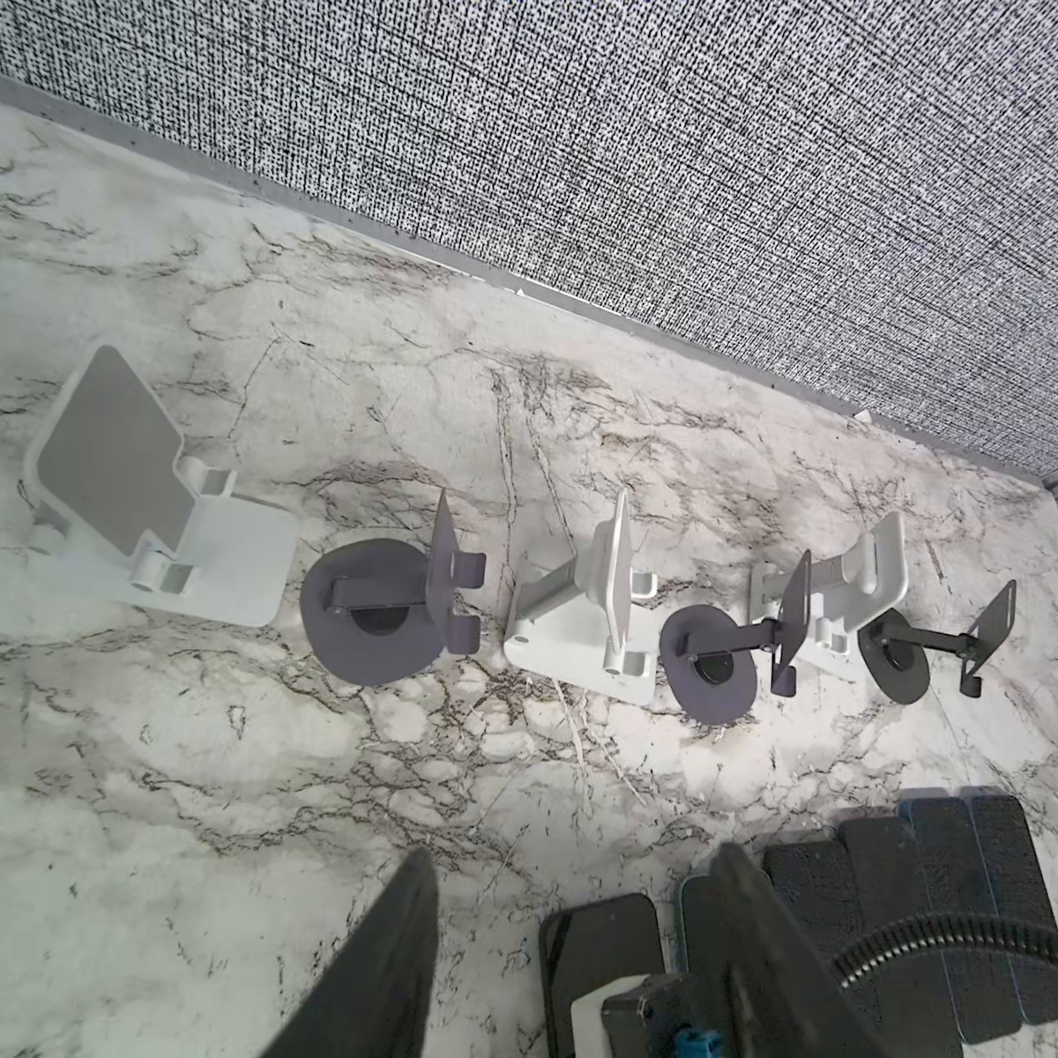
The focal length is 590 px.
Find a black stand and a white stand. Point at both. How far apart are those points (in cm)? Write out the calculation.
Black stand: at (890, 644), depth ≈ 52.2 cm
White stand: at (149, 534), depth ≈ 26.5 cm
Gap across the image ≈ 47.8 cm
Depth gap = 52.2 − 26.5 = 25.7 cm
Total distance = √(gap across the image² + depth gap²) = √(47.8² + 25.7²) = 54.3 cm
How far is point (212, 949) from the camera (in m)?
0.26
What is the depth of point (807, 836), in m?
0.42
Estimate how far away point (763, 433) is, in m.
0.57
